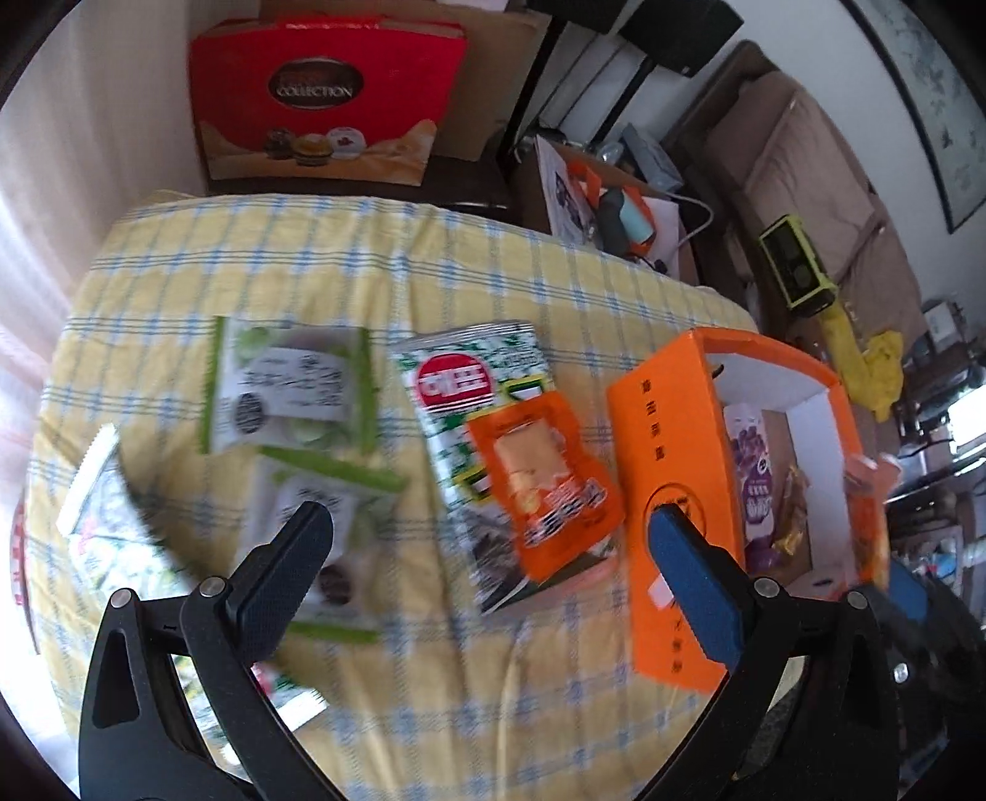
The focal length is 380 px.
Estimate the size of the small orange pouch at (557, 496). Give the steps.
Actual size ≈ 7.7 cm
Edge pixels: (520, 402), (580, 553)
Size in pixels = sqrt((580 - 520)^2 + (553 - 402)^2) = 162 px
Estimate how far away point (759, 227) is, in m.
0.525
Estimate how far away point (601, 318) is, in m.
0.243
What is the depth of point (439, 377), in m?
0.176
